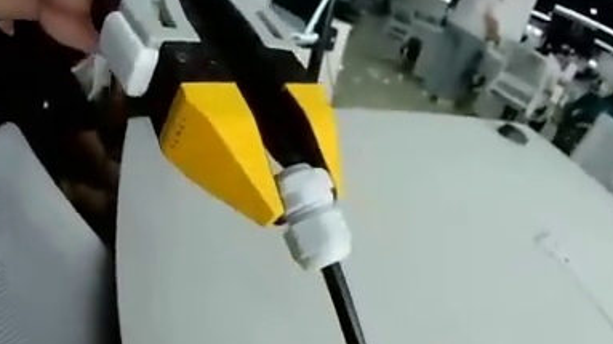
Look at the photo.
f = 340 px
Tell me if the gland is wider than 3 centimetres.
no
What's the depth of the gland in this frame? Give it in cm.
10.1
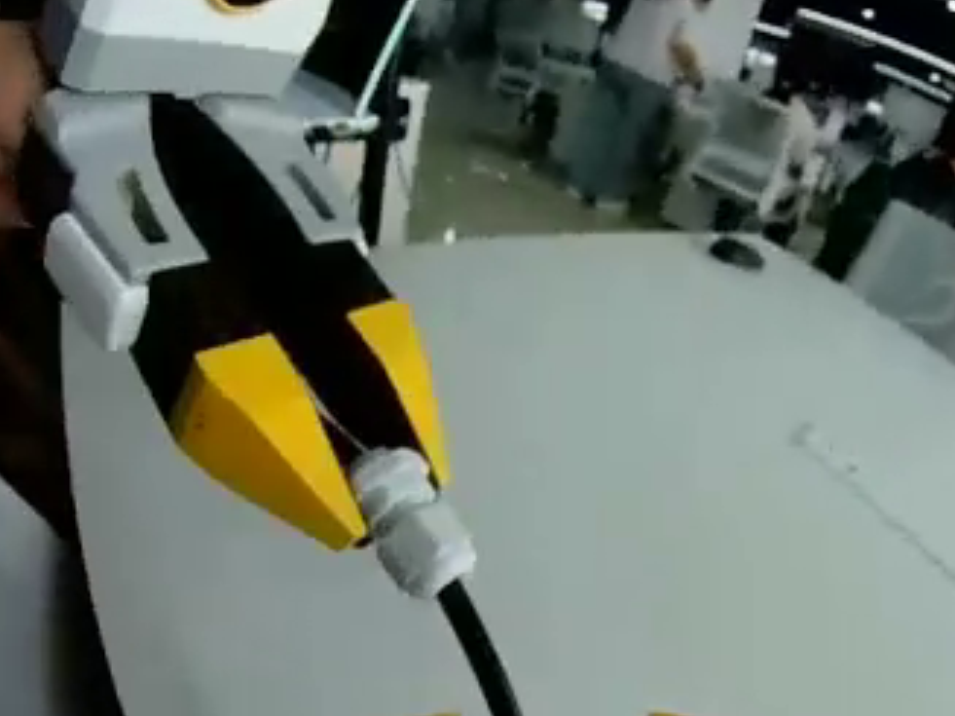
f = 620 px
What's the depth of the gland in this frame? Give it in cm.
12.0
